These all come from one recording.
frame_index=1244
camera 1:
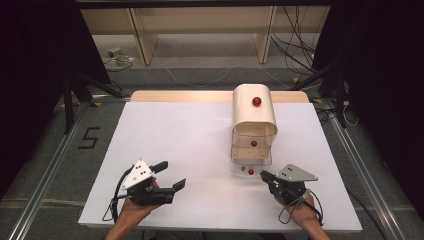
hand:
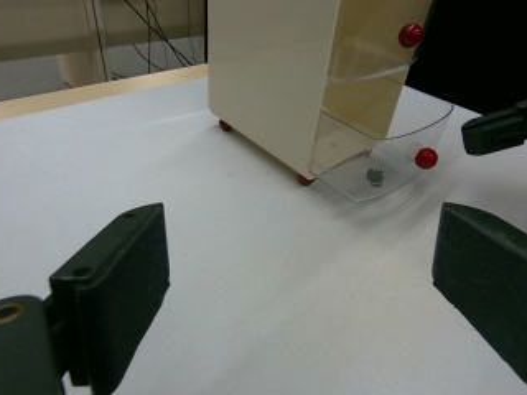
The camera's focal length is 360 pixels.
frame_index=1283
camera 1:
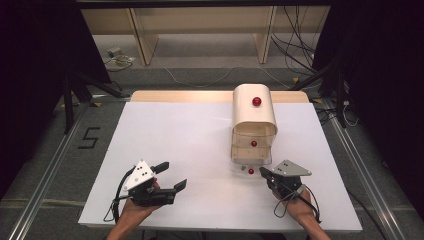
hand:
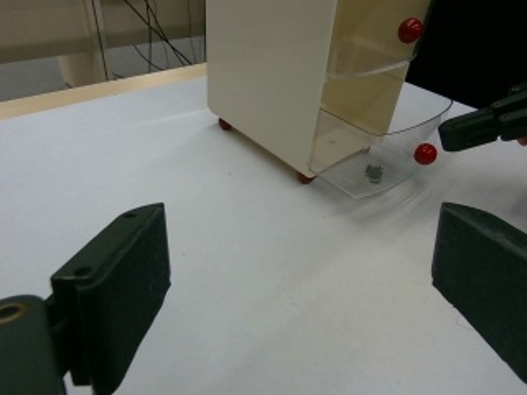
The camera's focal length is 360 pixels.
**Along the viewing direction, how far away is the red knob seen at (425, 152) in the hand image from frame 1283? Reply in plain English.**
Somewhere near 275 millimeters.

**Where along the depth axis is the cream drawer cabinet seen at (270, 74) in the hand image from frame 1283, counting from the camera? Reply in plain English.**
Roughly 298 millimeters.

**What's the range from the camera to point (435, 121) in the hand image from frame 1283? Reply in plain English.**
Maybe 270 millimeters.

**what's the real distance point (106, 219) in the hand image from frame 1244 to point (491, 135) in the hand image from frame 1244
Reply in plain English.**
It's about 306 millimeters.

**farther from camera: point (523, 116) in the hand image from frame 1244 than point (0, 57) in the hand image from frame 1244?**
no

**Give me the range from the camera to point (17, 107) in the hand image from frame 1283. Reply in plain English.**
Roughly 440 millimeters.

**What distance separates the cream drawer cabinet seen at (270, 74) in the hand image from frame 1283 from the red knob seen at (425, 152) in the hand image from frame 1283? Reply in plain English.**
Around 140 millimeters, point to point.

